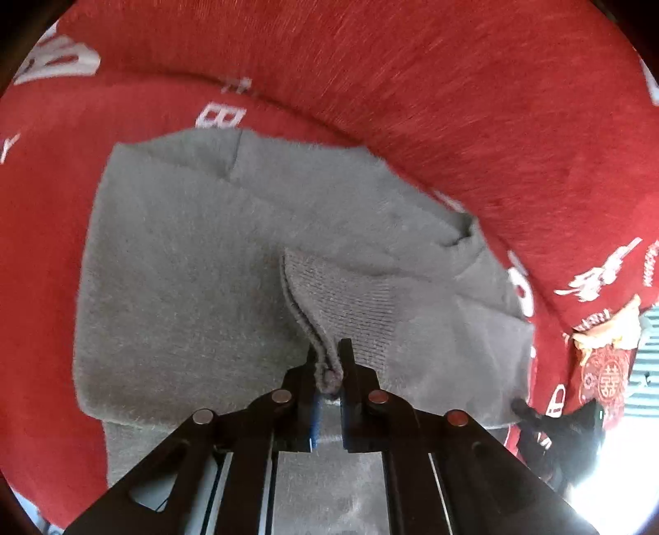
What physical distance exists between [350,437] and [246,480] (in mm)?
34

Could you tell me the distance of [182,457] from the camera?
50mm

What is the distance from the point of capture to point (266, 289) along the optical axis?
0.435ft

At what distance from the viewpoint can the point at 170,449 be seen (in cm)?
4.9

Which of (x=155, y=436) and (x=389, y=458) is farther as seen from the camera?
(x=155, y=436)

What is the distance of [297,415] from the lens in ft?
0.241

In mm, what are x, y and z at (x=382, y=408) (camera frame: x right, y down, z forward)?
(16, 40, 71)

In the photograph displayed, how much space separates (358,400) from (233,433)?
4.2cm

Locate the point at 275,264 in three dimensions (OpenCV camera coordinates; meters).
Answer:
(-0.030, -0.007, 0.139)

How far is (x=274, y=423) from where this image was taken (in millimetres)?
66

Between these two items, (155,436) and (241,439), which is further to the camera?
(155,436)

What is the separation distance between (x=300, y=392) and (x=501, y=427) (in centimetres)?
22.0

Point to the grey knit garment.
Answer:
(198, 268)

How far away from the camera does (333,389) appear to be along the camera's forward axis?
0.304 feet

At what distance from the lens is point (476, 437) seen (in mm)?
54

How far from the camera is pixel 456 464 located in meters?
0.048
